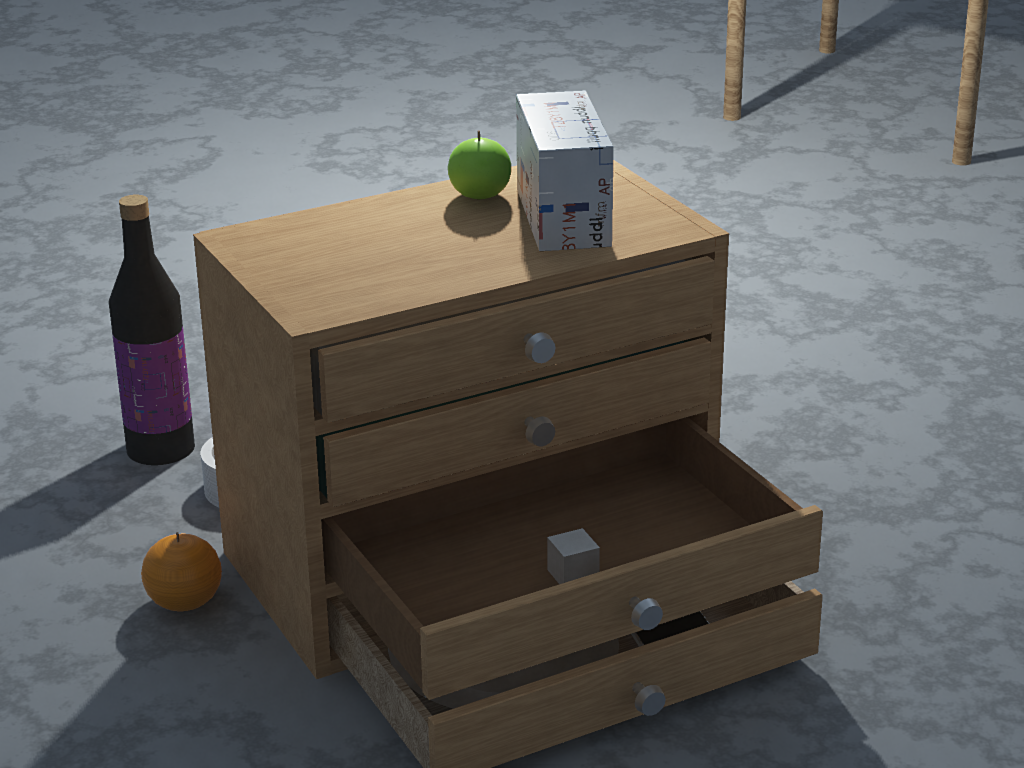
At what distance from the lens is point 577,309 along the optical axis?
174.8 cm

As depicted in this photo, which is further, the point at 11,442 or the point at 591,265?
the point at 11,442

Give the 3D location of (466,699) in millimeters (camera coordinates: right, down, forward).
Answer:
(-40, 280, 1721)

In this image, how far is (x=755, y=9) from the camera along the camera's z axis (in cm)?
358.3

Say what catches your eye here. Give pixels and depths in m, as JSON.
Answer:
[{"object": "bottle", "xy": [149, 347], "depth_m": 2.077}]

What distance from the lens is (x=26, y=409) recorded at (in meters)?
2.262

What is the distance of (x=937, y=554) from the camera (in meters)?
1.973

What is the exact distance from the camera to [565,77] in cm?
326.3

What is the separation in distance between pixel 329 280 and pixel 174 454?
49.8 cm

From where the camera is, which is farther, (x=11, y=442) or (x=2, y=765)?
(x=11, y=442)

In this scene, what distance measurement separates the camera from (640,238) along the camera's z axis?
1803 mm

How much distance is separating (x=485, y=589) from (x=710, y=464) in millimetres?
275

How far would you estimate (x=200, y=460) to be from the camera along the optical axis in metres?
2.154

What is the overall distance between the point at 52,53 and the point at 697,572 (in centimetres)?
210.1

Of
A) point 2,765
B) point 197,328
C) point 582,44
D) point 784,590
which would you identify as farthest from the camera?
point 582,44

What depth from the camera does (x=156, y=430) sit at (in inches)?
83.68

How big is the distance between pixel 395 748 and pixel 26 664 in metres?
0.376

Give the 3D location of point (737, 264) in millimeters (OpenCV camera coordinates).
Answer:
(302, -160, 2596)
